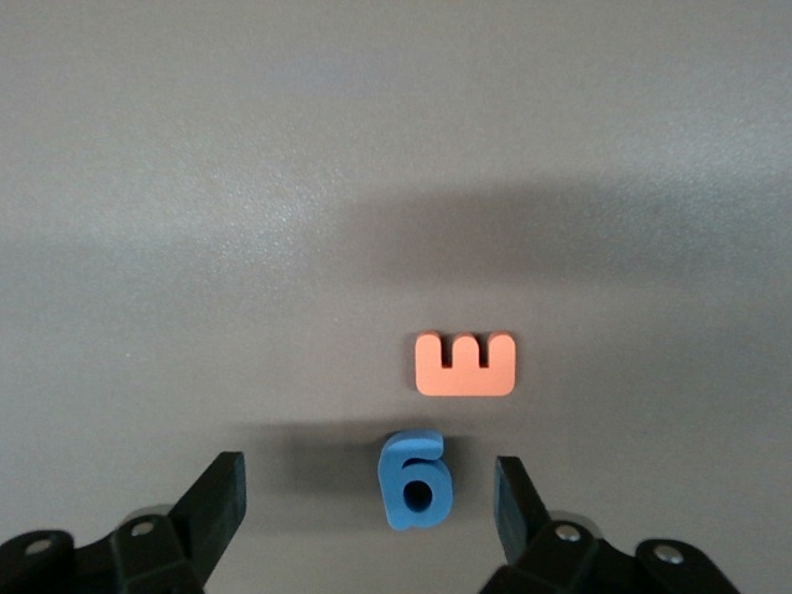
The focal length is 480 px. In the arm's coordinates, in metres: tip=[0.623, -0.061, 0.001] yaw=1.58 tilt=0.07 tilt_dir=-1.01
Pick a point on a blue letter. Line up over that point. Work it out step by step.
Blue letter: at (413, 479)
Where the gripper would land: (371, 476)
Offset right in the picture ≈ 0.015 m
Offset up in the picture ≈ 0.003 m
Picture right, in the arm's axes = (cos(yaw), sin(yaw)) = (cos(1.58), sin(1.58)) = (-0.009, 1.000)
Picture up, in the arm's axes = (-sin(yaw), cos(yaw)) = (-1.000, -0.009)
Move = offset right × picture right + offset up × picture up = 0.015 × (-0.009, 1.000) + 0.003 × (-1.000, -0.009) = (-0.003, 0.015) m
Goal = tip + move = (0.623, -0.061) + (-0.003, 0.015) = (0.620, -0.046) m
Distance to move = √((-0.003)² + 0.015²) = 0.015 m
Lined up before the move (within 0.02 m)? 0.015 < 0.02, so yes
